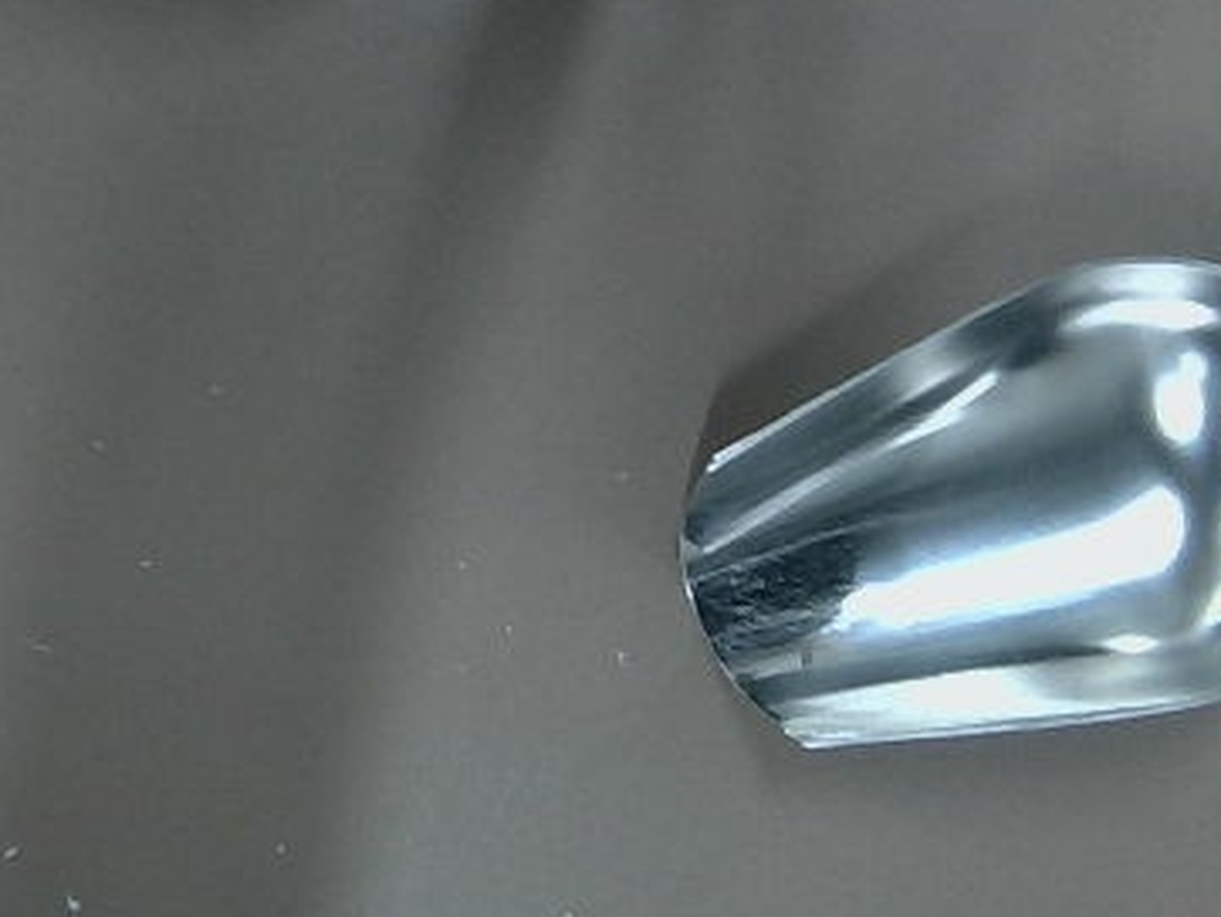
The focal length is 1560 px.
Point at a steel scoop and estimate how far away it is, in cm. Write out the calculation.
Position in the image: (1104, 502)
Edge pixels: (1117, 261), (1173, 708)
Apparent span = sqrt((1173 - 1117)^2 + (708 - 261)^2) = 450 px
True span ≈ 9.9 cm
Distance from the camera = focal length * true span / apparent span = 1560 * 9.9 / 450 = 34.3 cm
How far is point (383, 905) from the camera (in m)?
0.375
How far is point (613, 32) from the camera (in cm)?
37.1
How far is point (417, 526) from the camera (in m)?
0.374
